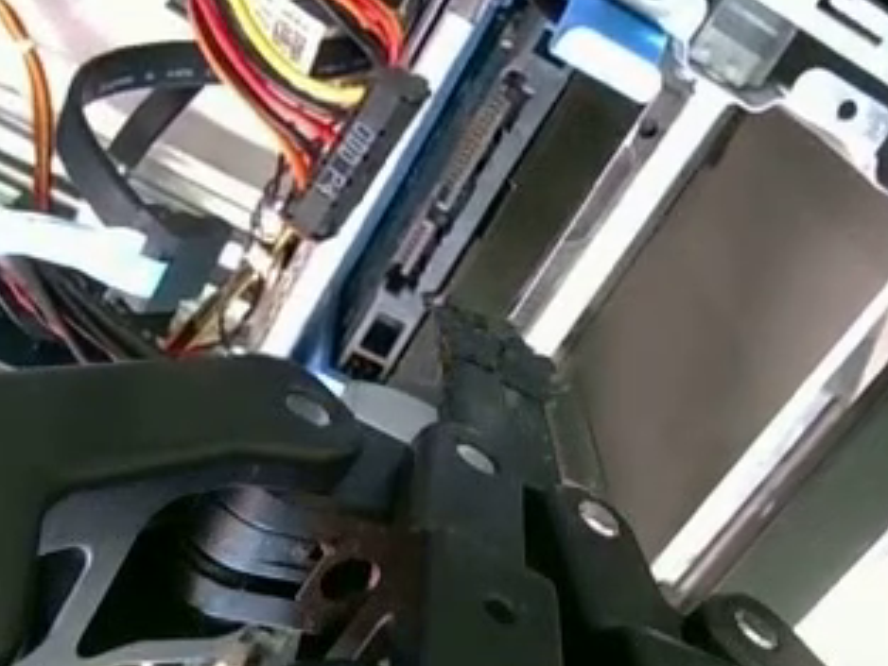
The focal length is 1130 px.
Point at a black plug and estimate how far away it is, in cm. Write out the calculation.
Location: (350, 157)
Edge pixels: (302, 236), (407, 71)
Span in the image = √((407 − 302)² + (236 − 71)²) = 196 px
Real span ≈ 2.5 cm
Distance = focal length × real span / span in the image = 1130 × 2.5 / 196 = 14.4 cm
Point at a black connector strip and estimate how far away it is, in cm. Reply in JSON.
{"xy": [429, 211], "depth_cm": 18.5}
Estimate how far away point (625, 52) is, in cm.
16.0
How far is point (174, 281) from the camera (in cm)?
16.1
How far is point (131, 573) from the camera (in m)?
0.109
